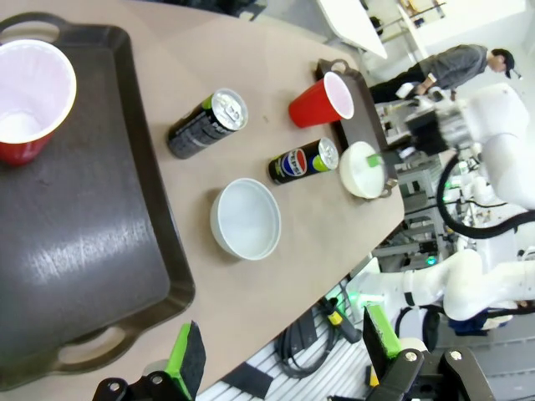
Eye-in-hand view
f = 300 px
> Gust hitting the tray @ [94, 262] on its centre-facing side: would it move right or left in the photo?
left
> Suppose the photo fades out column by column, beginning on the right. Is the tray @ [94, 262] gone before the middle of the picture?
no
